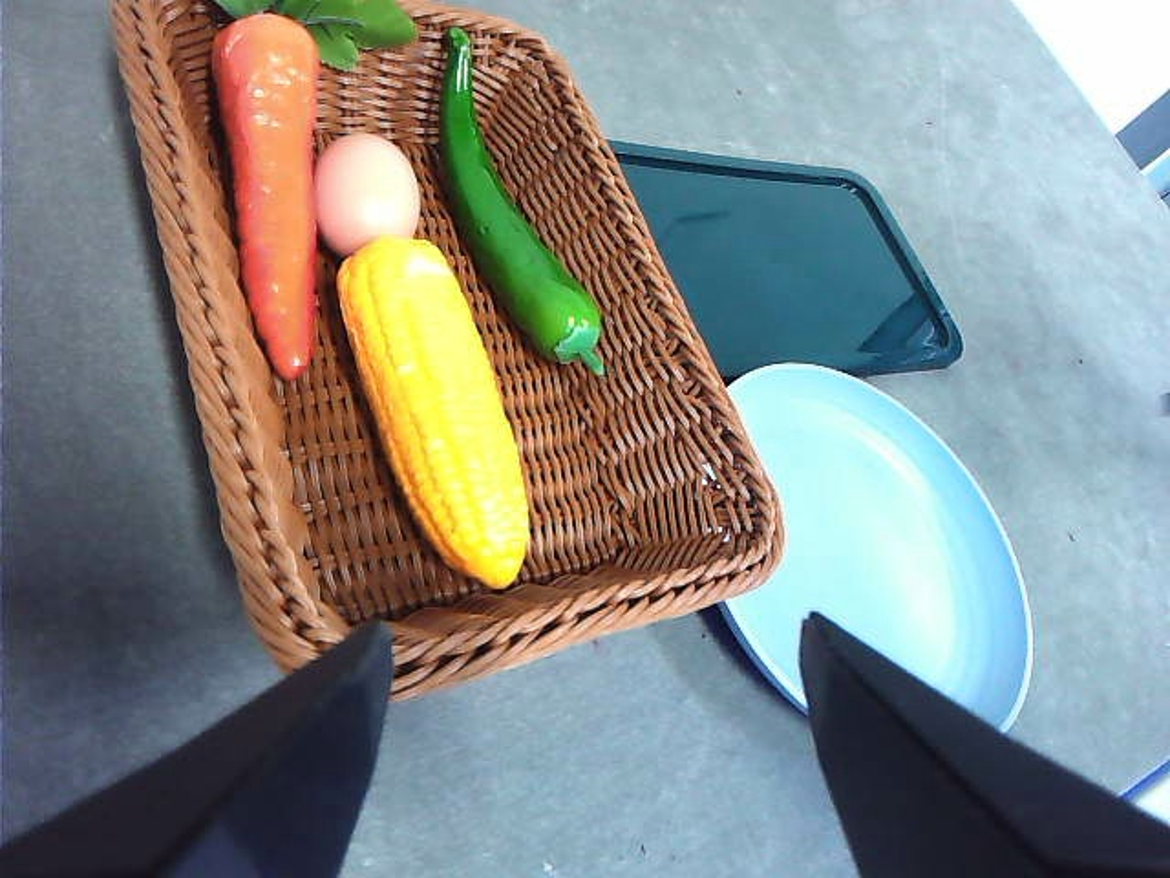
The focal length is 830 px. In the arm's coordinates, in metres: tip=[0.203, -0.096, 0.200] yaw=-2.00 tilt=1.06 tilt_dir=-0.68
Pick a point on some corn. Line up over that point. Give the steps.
Corn: pixel (437, 412)
Going straight down, the gripper lands at: (357, 868)
Error right in the picture ≈ -0.008 m (measured in the arm's xy plane; from this camera angle, the point appears right of the landing spot)
Error up in the picture ≈ 0.130 m
Picture right, in the arm's axes = (cos(yaw), sin(yaw)) = (cos(-2.00), sin(-2.00)) = (-0.416, -0.909)
Picture up, in the arm's axes = (-sin(yaw), cos(yaw)) = (0.909, -0.416)
Move = error right × picture right + error up × picture up = -0.008 × (-0.416, -0.909) + 0.130 × (0.909, -0.416) = (0.121, -0.047) m
Goal = tip + move = (0.203, -0.096) + (0.121, -0.047) = (0.324, -0.143) m
Length of the move = √(0.121² + (-0.047)²) = 0.130 m
Lined up already (within 0.02 m)? 0.130 ≥ 0.02, so no
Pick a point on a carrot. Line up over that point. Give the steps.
Carrot: pixel (273, 172)
Going straight down, the gripper lands at: (357, 868)
Error right in the picture ≈ -0.082 m
Error up in the picture ≈ 0.219 m
Picture right, in the arm's axes = (cos(yaw), sin(yaw)) = (cos(-2.00), sin(-2.00)) = (-0.416, -0.909)
Picture up, in the arm's axes = (-sin(yaw), cos(yaw)) = (0.909, -0.416)
Move = error right × picture right + error up × picture up = -0.082 × (-0.416, -0.909) + 0.219 × (0.909, -0.416) = (0.233, -0.017) m
Goal = tip + move = (0.203, -0.096) + (0.233, -0.017) = (0.436, -0.113) m
Length of the move = √(0.233² + (-0.017)²) = 0.234 m
Lined up already (within 0.02 m)? 0.234 ≥ 0.02, so no
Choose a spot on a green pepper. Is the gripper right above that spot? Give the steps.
Green pepper: pixel (512, 240)
Going straight down, the gripper lands at: (357, 868)
Error right in the picture ≈ 0.016 m
Error up in the picture ≈ 0.244 m
Picture right, in the arm's axes = (cos(yaw), sin(yaw)) = (cos(-2.00), sin(-2.00)) = (-0.416, -0.909)
Picture up, in the arm's axes = (-sin(yaw), cos(yaw)) = (0.909, -0.416)
Move = error right × picture right + error up × picture up = 0.016 × (-0.416, -0.909) + 0.244 × (0.909, -0.416) = (0.215, -0.116) m
Goal = tip + move = (0.203, -0.096) + (0.215, -0.116) = (0.418, -0.212) m
Length of the move = √(0.215² + (-0.116)²) = 0.244 m
Lined up (within 0.02 m)? 0.244 ≥ 0.02, so no
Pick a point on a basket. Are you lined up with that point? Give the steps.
Basket: pixel (719, 518)
Going straight down, the gripper lands at: (357, 868)
Error right in the picture ≈ 0.113 m
Error up in the picture ≈ 0.126 m
Picture right, in the arm's axes = (cos(yaw), sin(yaw)) = (cos(-2.00), sin(-2.00)) = (-0.416, -0.909)
Picture up, in the arm's axes = (-sin(yaw), cos(yaw)) = (0.909, -0.416)
Move = error right × picture right + error up × picture up = 0.113 × (-0.416, -0.909) + 0.126 × (0.909, -0.416) = (0.068, -0.155) m
Goal = tip + move = (0.203, -0.096) + (0.068, -0.155) = (0.271, -0.251) m
Length of the move = √(0.068² + (-0.155)²) = 0.169 m
Lined up (within 0.02 m)? 0.169 ≥ 0.02, so no
